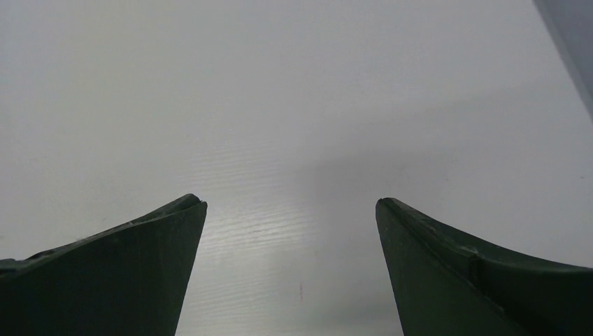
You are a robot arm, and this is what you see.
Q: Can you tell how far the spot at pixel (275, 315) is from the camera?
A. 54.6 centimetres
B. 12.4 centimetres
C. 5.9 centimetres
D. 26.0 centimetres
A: D
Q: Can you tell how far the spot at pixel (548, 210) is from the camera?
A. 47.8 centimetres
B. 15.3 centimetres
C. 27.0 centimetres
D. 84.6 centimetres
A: C
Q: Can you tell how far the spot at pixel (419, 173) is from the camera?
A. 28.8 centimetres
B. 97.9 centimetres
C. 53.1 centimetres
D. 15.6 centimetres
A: A
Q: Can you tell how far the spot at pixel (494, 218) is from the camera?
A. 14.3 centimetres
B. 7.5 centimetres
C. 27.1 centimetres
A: C
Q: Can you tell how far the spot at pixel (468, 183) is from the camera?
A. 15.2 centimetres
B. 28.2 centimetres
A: B
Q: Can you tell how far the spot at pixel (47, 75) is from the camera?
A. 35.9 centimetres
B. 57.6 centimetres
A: A
